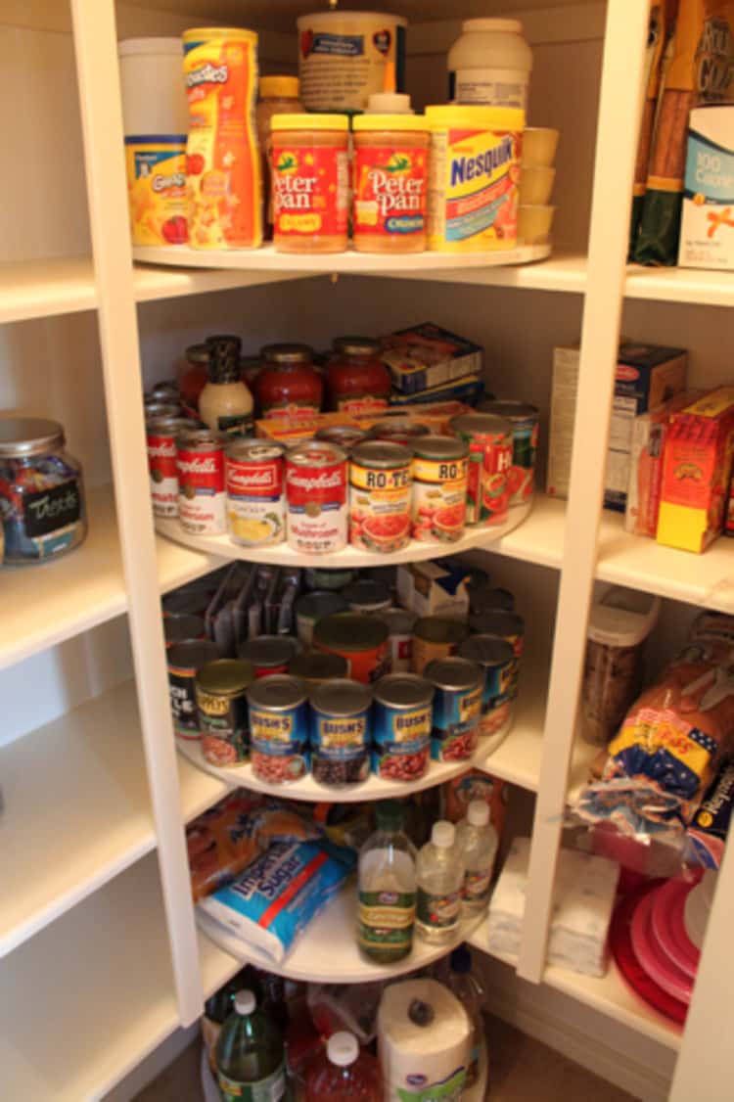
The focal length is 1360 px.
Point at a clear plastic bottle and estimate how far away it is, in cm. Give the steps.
Position in the image: (387, 889)
Opposite edges: (385, 963), (390, 801)
Size in the image = sqrt((390 - 385)**2 + (963 - 801)**2) = 162 px
Physical size ~ 19.7 cm
Depth = focal length * physical size / size in the image = 1360 * 19.7 / 162 = 165.4 cm
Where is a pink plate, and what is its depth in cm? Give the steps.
Position in the image: (657, 953)
Opposite edges: (635, 908), (681, 1002)
Size in the image = sqrt((681 - 635)**2 + (1002 - 908)**2) = 105 px
Physical size ~ 12.1 cm
Depth = focal length * physical size / size in the image = 1360 * 12.1 / 105 = 156.7 cm
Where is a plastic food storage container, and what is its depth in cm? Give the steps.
Position in the image: (615, 659)
Opposite edges: (595, 744), (630, 589)
Size in the image = sqrt((630 - 595)**2 + (744 - 589)**2) = 159 px
Physical size ~ 18.3 cm
Depth = focal length * physical size / size in the image = 1360 * 18.3 / 159 = 156.5 cm
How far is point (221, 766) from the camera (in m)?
1.593
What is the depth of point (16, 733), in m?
1.638
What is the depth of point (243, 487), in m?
1.452
